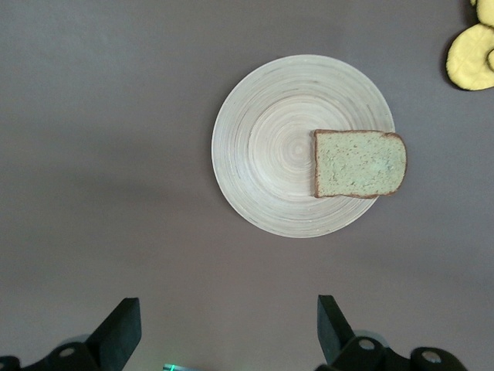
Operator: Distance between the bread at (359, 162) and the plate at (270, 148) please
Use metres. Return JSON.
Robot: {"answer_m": 0.149}
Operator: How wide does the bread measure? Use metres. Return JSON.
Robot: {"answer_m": 0.141}
